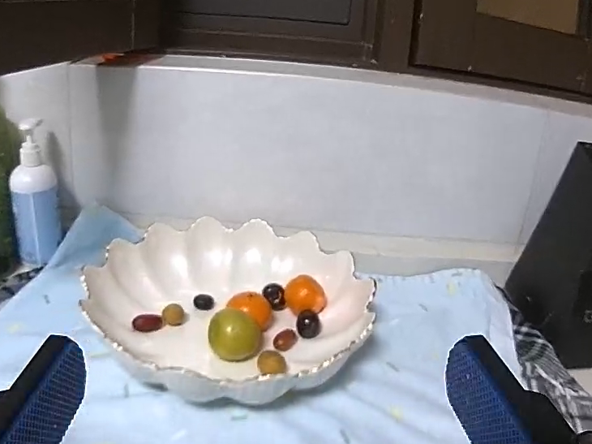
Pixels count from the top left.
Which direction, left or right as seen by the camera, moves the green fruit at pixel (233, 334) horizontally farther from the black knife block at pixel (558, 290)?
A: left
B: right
A
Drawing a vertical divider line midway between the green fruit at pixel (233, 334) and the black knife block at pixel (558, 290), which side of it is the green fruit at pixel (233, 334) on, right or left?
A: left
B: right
A
